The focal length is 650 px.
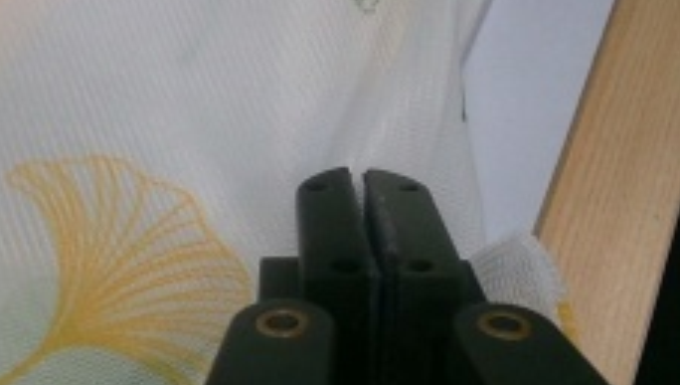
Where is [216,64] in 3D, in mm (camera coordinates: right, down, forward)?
(-25, -25, 130)

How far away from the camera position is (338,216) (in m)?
0.099

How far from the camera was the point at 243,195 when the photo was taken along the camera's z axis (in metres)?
0.119

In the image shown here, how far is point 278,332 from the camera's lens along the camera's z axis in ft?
0.244

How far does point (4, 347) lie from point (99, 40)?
6.2 cm

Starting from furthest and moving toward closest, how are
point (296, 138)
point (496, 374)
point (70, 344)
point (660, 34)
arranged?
1. point (660, 34)
2. point (296, 138)
3. point (70, 344)
4. point (496, 374)

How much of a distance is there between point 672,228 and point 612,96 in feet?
0.114

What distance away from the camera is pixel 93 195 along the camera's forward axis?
11.4 centimetres

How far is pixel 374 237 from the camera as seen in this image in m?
0.097

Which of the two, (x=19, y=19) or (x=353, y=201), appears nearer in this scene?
(x=353, y=201)

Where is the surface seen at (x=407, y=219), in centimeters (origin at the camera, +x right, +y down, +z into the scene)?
(1.0, 0.4, 9.6)

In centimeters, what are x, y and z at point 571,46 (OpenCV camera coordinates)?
(5.1, -3.2, 14.7)

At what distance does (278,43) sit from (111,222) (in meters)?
0.050

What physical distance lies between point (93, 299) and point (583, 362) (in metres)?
0.078

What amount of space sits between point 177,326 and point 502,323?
0.056 metres

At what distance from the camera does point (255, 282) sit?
11.3cm

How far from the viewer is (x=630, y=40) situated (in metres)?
0.171

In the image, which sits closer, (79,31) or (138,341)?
(138,341)

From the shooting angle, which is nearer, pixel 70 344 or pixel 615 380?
pixel 70 344

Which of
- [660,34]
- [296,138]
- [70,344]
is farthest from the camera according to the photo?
[660,34]

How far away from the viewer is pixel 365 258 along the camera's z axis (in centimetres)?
8.8

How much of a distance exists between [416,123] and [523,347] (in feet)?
0.202

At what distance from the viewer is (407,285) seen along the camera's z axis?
0.081 m
